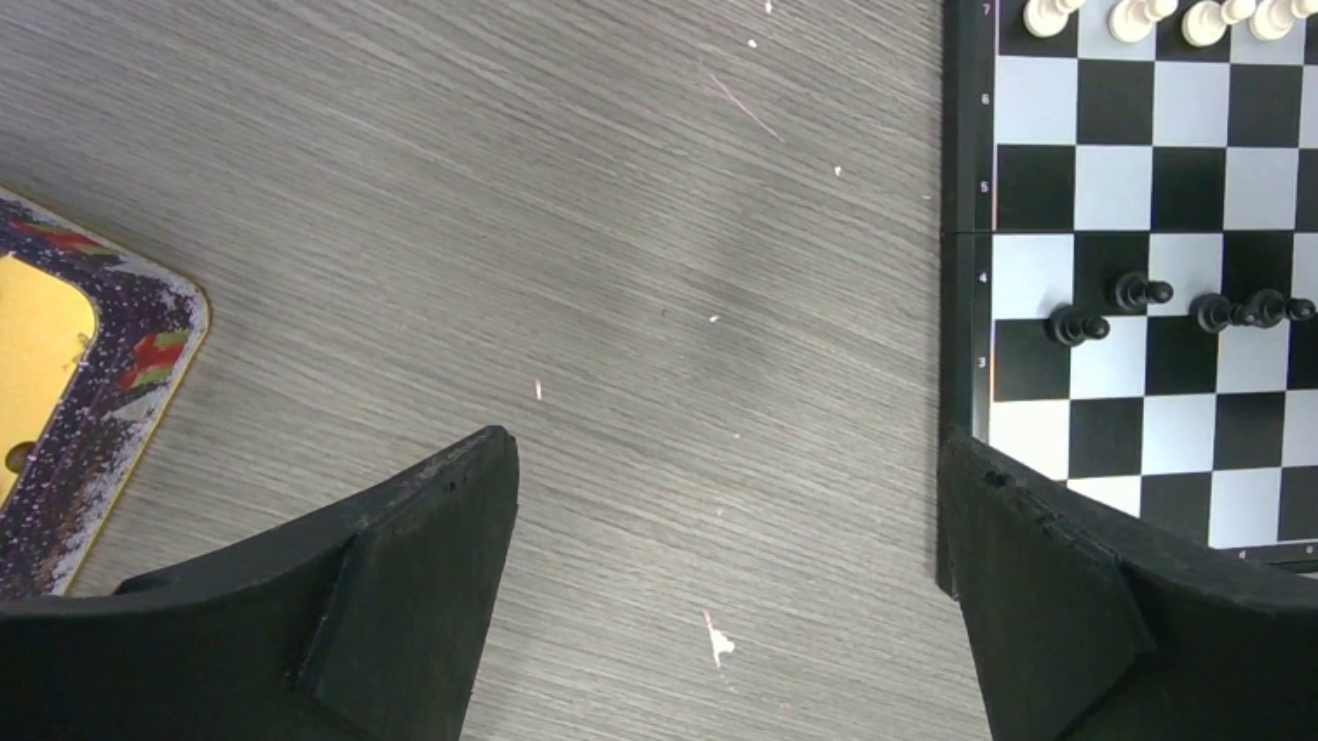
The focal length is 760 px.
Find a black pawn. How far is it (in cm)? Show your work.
Location: (1074, 326)
Edge pixels: (1048, 326), (1109, 326)
Span in the image = 1109 - 1048 = 61 px
True span ~ 2.1 cm
Depth = focal length * true span / span in the image = 760 * 2.1 / 61 = 26.2 cm
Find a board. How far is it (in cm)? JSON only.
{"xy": [1245, 164], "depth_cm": 29.0}
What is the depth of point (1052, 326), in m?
0.28
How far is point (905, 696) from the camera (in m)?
0.31
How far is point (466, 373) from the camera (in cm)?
27.3
